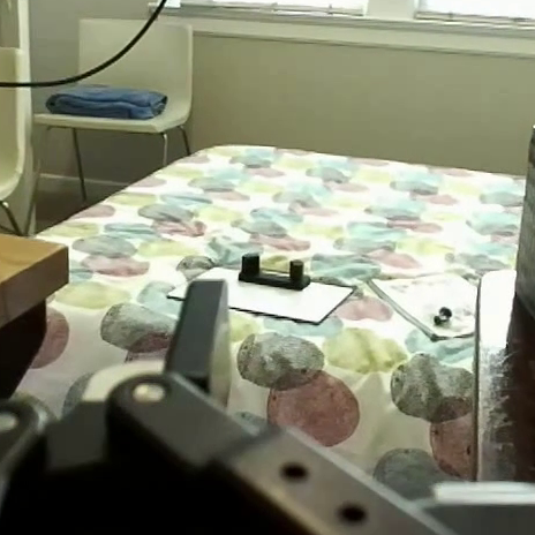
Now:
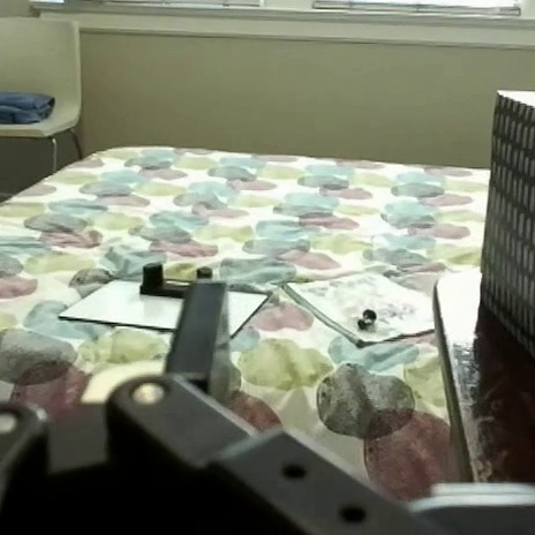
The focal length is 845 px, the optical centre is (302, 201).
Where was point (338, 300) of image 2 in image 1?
[417, 297]
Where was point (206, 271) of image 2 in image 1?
[299, 264]
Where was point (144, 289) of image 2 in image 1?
[242, 277]
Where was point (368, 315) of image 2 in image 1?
[444, 312]
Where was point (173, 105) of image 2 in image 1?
[276, 107]
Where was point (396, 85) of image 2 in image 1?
[492, 96]
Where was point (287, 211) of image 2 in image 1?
[377, 213]
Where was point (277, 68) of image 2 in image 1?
[376, 75]
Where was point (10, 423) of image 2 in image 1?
on the gripper
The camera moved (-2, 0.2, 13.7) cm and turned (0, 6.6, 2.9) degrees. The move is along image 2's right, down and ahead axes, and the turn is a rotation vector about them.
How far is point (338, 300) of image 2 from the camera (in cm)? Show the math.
Match in image 1: (417, 297)
Lens distortion: small
With the camera's turn undone = (417, 297) rotated by (0, -6.6, -2.9) degrees = (324, 293)
Parallax in x = 324 − 338 = -14 px
Pixels from centre = 324 − 302 = 22 px
Depth = (focal length × move right − pixels from centre × move ahead) / parallax = (845 × (-2) − 22 × 13.7) / (-14) = (-1690 − 301.4) / (-14) = -1991.4 / (-14) = 142.2 cm
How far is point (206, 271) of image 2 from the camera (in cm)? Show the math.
Match in image 1: (299, 264)
Lens distortion: small
With the camera's turn undone = (299, 264) rotated by (0, -6.6, -2.9) degrees = (204, 267)
Parallax in y = 267 − 271 = -4 px, too small to triangulate
Depth ≈ 154.5 cm
